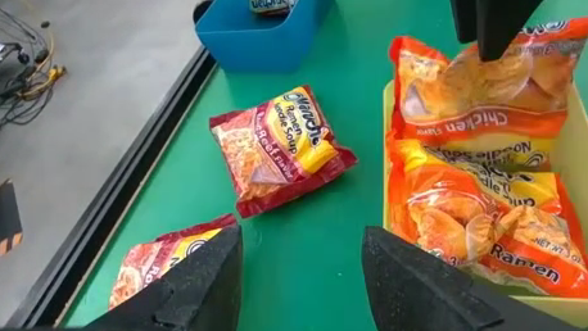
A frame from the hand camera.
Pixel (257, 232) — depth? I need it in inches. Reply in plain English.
Somewhere near 14.5 inches.
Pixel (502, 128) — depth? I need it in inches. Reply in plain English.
Somewhere near 11.4 inches.
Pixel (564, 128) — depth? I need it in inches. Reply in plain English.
Somewhere near 11.5 inches.
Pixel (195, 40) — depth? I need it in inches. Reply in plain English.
Somewhere near 92.3 inches.
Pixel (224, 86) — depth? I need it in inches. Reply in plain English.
Somewhere near 20.5 inches.
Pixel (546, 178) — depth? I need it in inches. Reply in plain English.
Somewhere near 11.6 inches.
